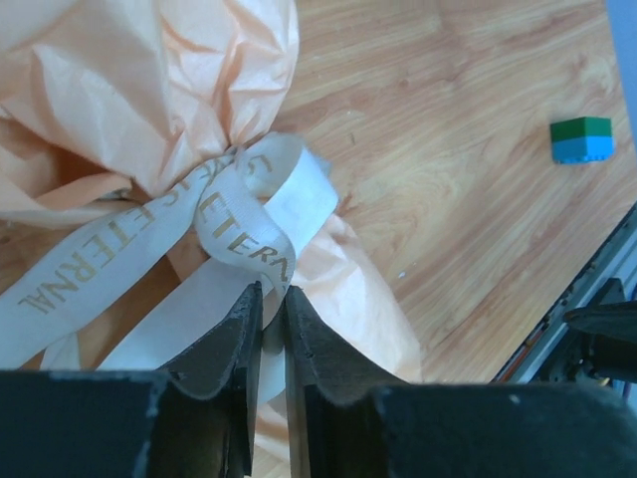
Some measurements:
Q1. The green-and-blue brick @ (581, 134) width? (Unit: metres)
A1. 0.061 metres

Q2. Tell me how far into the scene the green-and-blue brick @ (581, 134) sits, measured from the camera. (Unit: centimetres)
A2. 41.6 centimetres

